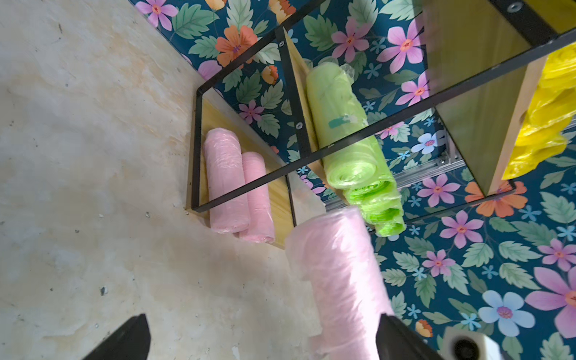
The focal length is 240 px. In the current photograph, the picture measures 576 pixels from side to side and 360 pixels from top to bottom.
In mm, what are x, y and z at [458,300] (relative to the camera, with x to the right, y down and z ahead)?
(433, 289, 652)

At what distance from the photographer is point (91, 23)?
278 mm

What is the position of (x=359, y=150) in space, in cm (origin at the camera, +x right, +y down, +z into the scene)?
(6.7, -2.6, 24.1)

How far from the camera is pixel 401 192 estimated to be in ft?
2.741

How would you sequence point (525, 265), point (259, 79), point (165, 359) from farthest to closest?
point (525, 265) → point (259, 79) → point (165, 359)

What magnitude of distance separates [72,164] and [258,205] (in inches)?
8.34

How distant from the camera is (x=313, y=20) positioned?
0.449 m

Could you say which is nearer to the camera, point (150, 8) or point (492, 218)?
point (150, 8)

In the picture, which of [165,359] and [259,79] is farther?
[259,79]

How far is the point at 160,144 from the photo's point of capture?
30.5 centimetres

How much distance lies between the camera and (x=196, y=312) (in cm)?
26.4

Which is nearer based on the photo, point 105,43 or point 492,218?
point 105,43

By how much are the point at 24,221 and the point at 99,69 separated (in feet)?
0.586

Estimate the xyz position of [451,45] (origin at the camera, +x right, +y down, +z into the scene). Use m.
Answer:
(0.191, -0.147, 0.311)

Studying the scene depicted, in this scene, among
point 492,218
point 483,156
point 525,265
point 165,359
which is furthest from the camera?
point 492,218

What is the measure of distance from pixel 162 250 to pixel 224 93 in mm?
365

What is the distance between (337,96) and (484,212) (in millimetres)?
666

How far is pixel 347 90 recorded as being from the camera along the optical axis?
0.280 m

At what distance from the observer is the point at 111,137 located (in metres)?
0.247

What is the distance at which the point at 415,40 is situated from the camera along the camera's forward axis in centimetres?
50.2

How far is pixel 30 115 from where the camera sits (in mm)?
190

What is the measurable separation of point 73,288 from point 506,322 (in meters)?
0.824

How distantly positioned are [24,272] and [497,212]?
91.2 centimetres
